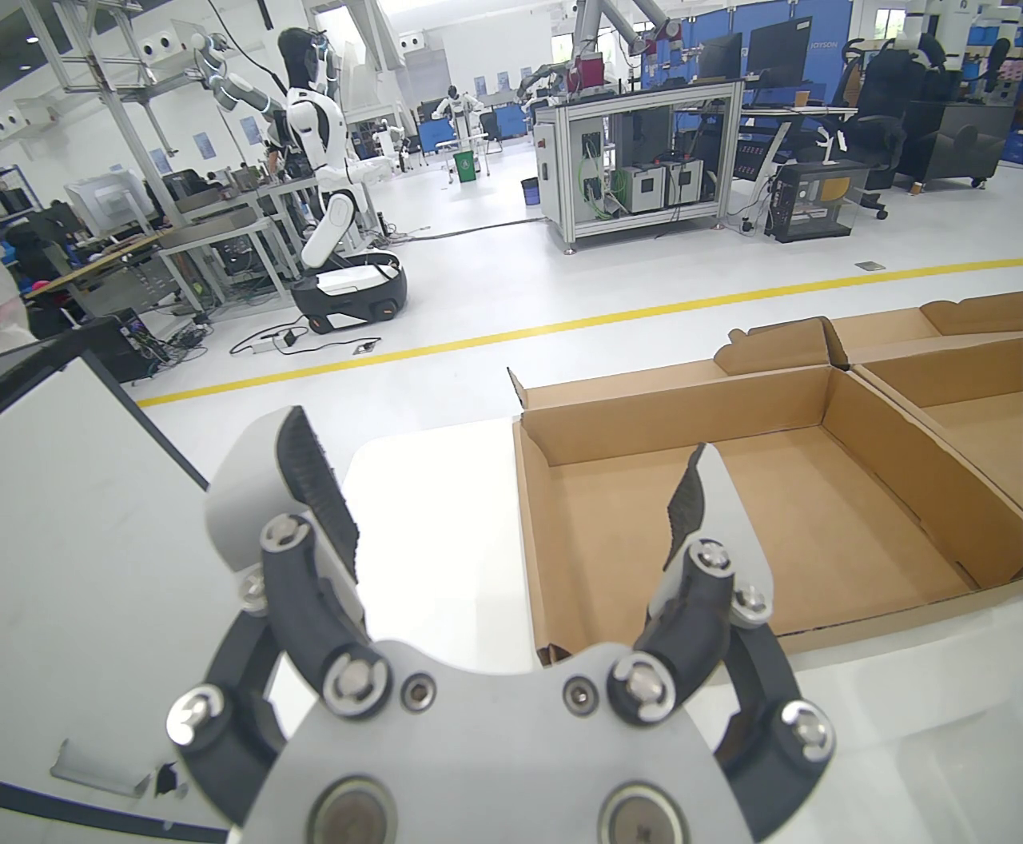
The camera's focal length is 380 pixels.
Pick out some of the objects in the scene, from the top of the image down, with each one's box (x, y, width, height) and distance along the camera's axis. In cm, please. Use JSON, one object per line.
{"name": "black computer monitor", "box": [746, 17, 66, 71], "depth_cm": 206.3}
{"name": "white humanoid robot", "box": [278, 28, 128, 305], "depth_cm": 230.4}
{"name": "black computer monitor", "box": [698, 33, 44, 47], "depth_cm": 252.3}
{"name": "white humanoid robot", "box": [432, 85, 52, 65], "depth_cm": 546.8}
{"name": "black office chair", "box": [480, 111, 23, 43], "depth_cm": 554.2}
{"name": "white humanoid robot", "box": [373, 118, 35, 55], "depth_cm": 566.8}
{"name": "blue partition panel", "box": [419, 119, 36, 34], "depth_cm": 582.1}
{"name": "green trash bin", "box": [453, 150, 23, 33], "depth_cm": 549.9}
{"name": "black computer monitor", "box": [162, 169, 48, 31], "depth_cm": 320.6}
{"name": "blue trash bin", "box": [521, 177, 19, 29], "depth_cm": 398.6}
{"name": "open cardboard box", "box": [512, 320, 511, 342], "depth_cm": 29.4}
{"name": "white power strip", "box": [251, 328, 47, 26], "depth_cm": 256.4}

